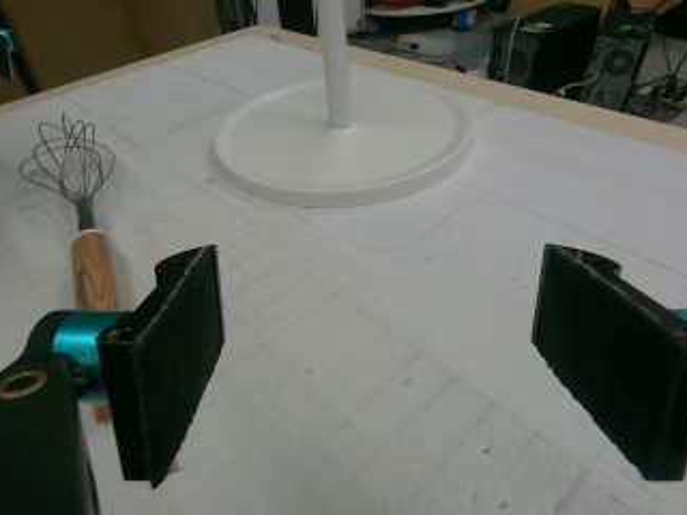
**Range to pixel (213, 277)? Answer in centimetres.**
10.8 cm

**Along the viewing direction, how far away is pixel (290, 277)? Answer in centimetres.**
26.4 cm

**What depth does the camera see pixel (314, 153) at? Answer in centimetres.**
35.2 cm

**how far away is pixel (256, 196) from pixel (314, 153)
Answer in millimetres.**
58 mm

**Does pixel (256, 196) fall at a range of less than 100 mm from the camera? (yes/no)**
no

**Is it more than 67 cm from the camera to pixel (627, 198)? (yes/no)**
no

